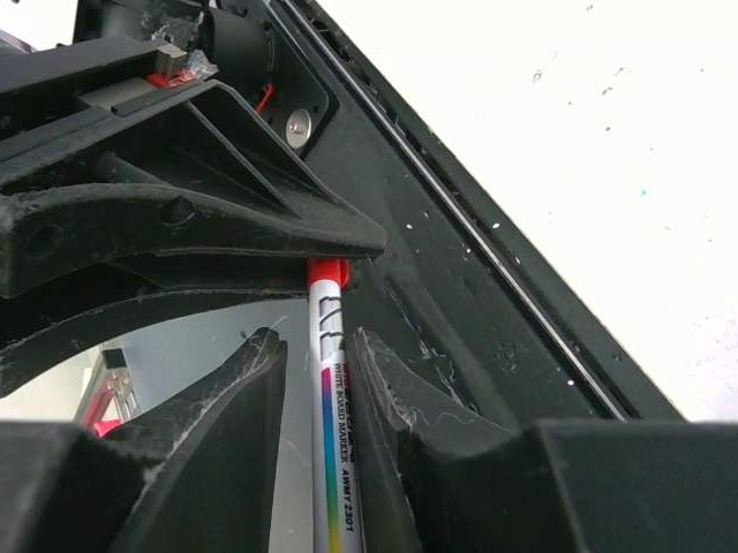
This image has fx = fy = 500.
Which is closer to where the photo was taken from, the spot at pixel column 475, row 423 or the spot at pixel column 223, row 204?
the spot at pixel column 475, row 423
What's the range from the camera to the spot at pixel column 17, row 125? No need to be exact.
about 11 cm
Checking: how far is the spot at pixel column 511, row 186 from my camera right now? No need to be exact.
about 27 cm
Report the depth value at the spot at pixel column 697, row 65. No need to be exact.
about 21 cm
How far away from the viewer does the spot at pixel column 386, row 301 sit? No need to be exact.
about 33 cm
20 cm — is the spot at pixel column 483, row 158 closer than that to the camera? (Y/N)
N
